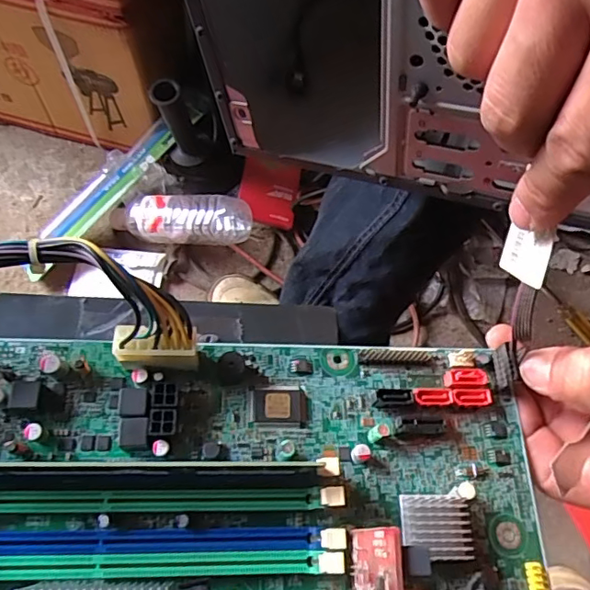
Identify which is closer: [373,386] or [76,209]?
[373,386]

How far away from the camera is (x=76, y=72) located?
0.736m

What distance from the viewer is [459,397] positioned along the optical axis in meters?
0.228

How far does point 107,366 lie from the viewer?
225mm

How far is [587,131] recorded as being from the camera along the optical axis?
0.447ft

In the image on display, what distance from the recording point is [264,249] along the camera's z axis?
0.819 metres

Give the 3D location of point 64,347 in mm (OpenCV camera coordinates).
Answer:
(-98, 23, 226)

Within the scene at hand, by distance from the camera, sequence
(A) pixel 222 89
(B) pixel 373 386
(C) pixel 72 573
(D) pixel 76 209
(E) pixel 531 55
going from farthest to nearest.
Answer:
(D) pixel 76 209, (A) pixel 222 89, (B) pixel 373 386, (C) pixel 72 573, (E) pixel 531 55

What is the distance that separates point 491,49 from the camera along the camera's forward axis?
15.3 centimetres

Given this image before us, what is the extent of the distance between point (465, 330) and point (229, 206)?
383 mm

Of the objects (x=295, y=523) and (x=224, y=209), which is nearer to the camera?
(x=295, y=523)

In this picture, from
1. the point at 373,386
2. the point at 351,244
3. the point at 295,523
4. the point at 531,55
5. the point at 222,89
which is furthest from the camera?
the point at 351,244

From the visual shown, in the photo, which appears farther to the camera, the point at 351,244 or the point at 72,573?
the point at 351,244

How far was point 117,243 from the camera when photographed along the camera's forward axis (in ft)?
2.690

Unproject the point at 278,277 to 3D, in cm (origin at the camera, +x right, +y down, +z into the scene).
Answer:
(-2.4, -2.5, 78.3)

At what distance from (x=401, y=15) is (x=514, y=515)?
0.207 metres

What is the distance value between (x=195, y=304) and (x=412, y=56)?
0.144 metres

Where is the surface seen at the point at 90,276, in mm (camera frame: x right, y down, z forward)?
(-304, -28, 788)

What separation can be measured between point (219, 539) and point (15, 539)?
0.238 feet

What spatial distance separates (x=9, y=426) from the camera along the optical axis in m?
0.211

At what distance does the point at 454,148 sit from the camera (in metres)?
0.258

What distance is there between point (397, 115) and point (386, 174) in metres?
0.041

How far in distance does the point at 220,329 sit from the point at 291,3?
0.235 m
